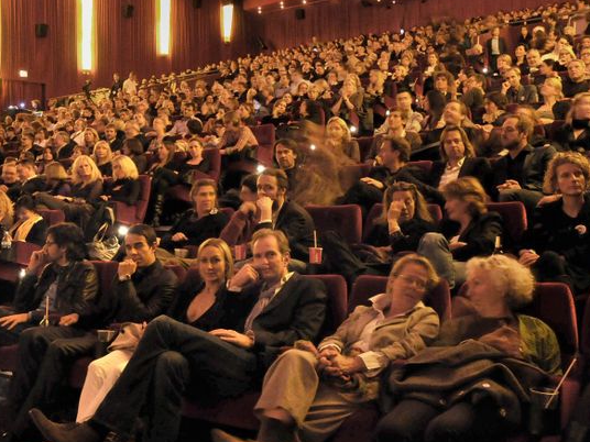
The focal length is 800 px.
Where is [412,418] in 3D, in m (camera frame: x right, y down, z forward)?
(0.27, 0.47, 1.95)

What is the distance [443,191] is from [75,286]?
1537 millimetres

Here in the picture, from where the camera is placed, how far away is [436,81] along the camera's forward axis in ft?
17.4

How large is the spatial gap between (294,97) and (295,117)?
1.24 meters

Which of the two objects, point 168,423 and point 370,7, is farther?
point 370,7

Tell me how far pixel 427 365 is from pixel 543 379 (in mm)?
276

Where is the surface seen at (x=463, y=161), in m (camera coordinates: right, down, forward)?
(0.78, -0.28, 3.78)

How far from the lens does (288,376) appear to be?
6.97ft

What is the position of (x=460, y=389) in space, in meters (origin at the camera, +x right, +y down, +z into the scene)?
(0.39, 0.40, 1.98)

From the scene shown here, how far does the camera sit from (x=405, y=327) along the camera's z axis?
89.2 inches

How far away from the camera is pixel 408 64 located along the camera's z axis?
785 cm

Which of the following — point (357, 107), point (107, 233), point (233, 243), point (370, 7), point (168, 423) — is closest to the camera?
point (168, 423)

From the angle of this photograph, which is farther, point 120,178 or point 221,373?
point 120,178

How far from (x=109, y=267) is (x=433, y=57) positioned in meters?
5.22

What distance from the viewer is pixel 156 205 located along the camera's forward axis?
495 centimetres

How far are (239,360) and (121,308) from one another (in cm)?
71

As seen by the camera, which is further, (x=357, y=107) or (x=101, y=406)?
(x=357, y=107)

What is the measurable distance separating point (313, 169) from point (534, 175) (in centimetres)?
115

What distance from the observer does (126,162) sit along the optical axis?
501 centimetres

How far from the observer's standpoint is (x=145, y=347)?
7.81 feet

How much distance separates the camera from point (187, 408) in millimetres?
2411

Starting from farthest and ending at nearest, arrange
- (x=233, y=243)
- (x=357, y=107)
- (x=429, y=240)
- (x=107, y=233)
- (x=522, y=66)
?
(x=522, y=66) → (x=357, y=107) → (x=107, y=233) → (x=233, y=243) → (x=429, y=240)

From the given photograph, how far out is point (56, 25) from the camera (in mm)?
13922
